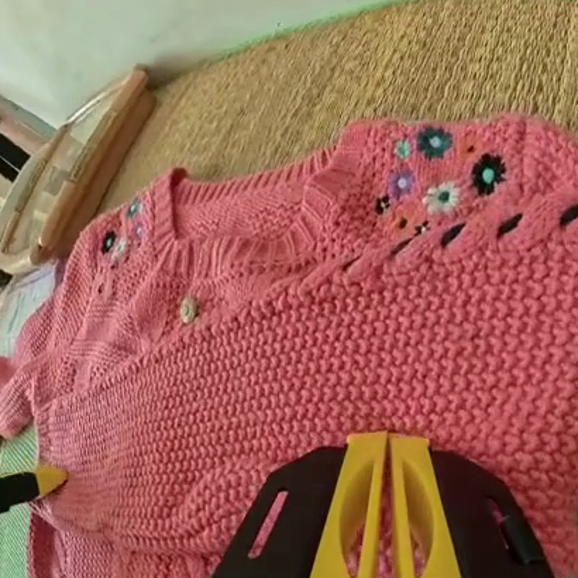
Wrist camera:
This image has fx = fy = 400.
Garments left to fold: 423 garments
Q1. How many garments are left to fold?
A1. 423 garments

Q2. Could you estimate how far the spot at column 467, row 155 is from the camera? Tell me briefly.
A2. Maybe 22.0 cm.

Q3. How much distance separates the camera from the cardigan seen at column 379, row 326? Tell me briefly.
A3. 18.9 cm, roughly.

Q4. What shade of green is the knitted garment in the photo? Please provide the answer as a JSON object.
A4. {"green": false, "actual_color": "pink"}

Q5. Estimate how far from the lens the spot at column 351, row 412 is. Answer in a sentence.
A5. It's 17.6 cm away.

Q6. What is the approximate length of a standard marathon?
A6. About 42.2 kilometres

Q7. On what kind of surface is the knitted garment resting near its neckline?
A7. The garment is resting on a tan, woven, straw-like surface.

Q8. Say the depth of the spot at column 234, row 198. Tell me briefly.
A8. 34.1 cm from the camera.

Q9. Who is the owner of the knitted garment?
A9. The photo cannot show this.

